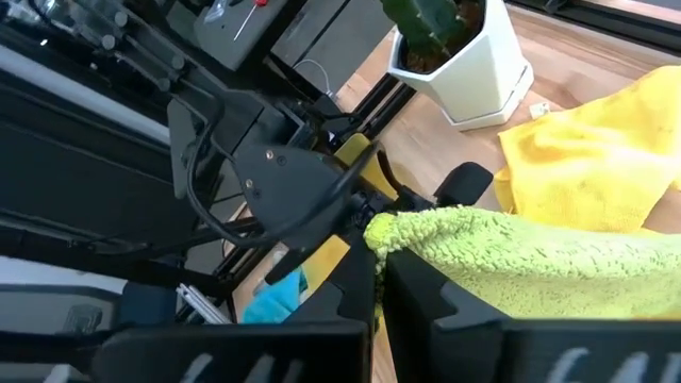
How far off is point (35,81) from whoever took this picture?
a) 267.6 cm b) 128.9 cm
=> a
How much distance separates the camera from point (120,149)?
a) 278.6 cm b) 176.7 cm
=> a
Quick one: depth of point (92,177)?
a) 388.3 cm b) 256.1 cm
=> b
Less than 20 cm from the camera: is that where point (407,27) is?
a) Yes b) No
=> b
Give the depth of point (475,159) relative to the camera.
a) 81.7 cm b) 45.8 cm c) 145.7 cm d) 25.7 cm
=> b
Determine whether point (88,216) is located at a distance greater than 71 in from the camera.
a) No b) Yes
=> b
